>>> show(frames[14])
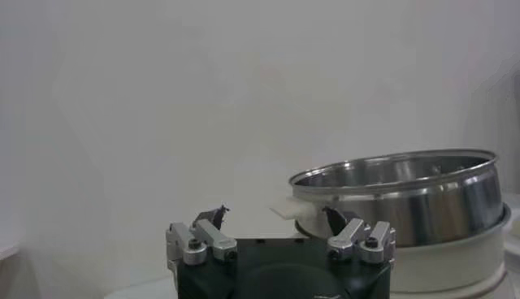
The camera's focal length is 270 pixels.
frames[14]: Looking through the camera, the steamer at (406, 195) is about 30 centimeters away.
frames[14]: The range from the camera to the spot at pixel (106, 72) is 64 centimeters.
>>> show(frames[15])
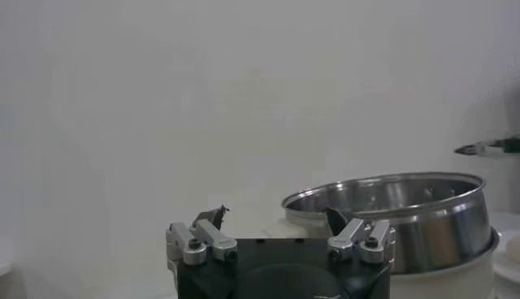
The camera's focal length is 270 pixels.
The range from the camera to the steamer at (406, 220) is 30 centimeters.
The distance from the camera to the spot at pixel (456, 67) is 88 centimeters.
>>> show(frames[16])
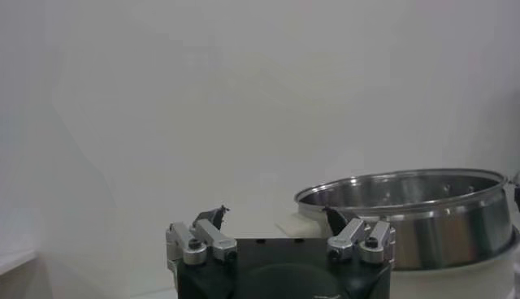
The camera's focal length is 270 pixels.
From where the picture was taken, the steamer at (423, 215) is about 29 centimeters away.
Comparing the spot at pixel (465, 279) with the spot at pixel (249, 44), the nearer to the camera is the spot at pixel (465, 279).
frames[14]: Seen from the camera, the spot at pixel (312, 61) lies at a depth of 75 centimeters.
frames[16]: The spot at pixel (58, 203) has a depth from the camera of 66 centimeters.
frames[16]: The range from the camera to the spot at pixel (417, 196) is 51 centimeters.
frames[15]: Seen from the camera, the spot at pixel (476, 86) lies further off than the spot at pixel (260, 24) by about 16 centimeters.
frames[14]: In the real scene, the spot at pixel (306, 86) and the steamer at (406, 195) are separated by 51 centimeters, point to point.
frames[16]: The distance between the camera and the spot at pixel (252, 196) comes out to 73 centimeters.
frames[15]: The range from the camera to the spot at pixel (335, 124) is 78 centimeters.
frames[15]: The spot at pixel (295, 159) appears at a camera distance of 76 centimeters.
